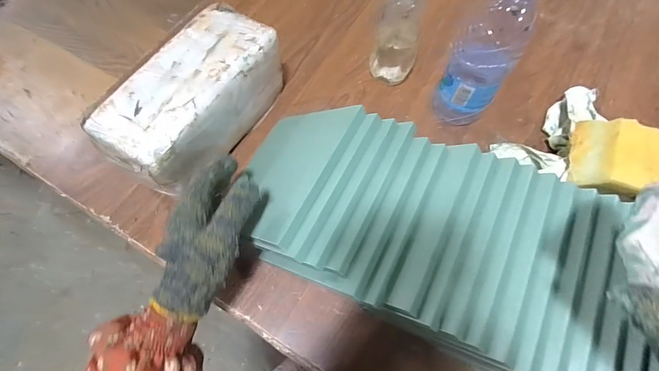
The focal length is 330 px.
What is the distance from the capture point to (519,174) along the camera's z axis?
310 mm

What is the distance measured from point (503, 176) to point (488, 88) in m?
0.134

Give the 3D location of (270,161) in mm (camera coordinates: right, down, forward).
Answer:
(-71, -28, 385)

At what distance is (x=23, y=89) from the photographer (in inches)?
17.29

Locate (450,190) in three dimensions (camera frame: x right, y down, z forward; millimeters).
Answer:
(112, 5, 309)

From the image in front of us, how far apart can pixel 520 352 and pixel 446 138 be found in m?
0.273

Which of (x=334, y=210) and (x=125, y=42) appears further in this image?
(x=125, y=42)

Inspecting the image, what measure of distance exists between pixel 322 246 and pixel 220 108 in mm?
194

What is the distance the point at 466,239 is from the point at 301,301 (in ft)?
0.607

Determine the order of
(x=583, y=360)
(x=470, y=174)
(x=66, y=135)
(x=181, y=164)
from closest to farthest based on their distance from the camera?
(x=583, y=360) < (x=470, y=174) < (x=181, y=164) < (x=66, y=135)

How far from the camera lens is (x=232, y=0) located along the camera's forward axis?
1.772ft

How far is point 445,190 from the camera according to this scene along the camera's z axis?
1.021 feet

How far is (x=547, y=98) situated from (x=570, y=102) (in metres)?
0.039

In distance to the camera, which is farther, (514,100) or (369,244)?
(514,100)

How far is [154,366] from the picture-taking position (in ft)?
0.791

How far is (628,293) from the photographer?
7.40 inches

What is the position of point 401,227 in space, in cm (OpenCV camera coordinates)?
(6.4, 3.8, 29.9)

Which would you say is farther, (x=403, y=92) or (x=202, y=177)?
(x=403, y=92)

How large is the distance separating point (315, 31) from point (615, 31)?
46.7cm

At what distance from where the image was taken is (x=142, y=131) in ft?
1.034

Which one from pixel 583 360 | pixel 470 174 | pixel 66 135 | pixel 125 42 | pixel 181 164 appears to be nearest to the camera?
pixel 583 360

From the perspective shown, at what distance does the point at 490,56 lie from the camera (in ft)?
1.198

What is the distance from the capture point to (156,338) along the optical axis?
0.816ft
